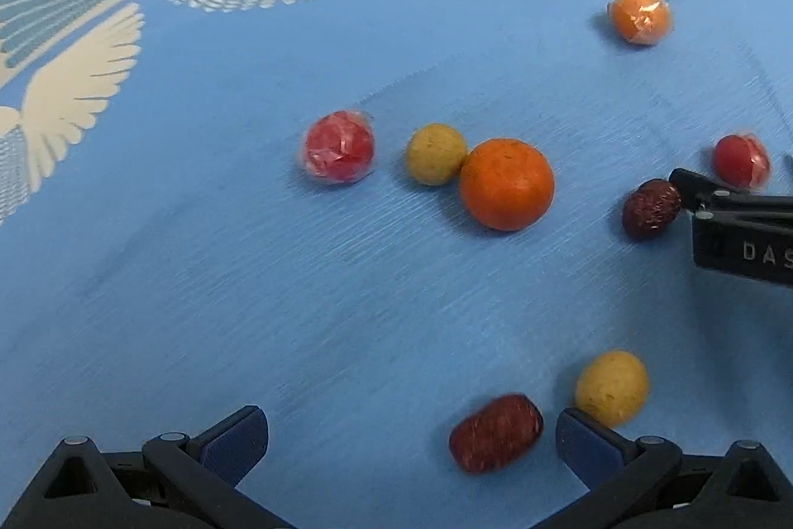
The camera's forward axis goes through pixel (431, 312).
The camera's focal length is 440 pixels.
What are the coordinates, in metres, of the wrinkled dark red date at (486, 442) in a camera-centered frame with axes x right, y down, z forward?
[0.023, 0.044, 0.135]
